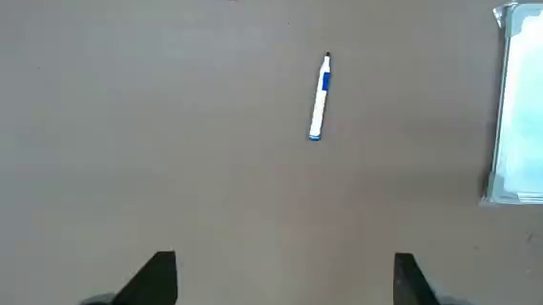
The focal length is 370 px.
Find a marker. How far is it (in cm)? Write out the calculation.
Location: (320, 98)
Opposite edges: (313, 140), (328, 52)
Size in pixels = sqrt((328 - 313)^2 + (140 - 52)^2) = 89 px
Actual size ≈ 13.7 cm
Distance from the camera = focal length * actual size / size in pixels = 370 * 13.7 / 89 = 57.0 cm
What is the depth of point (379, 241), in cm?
60.3
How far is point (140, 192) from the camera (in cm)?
62.0
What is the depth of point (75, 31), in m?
0.586
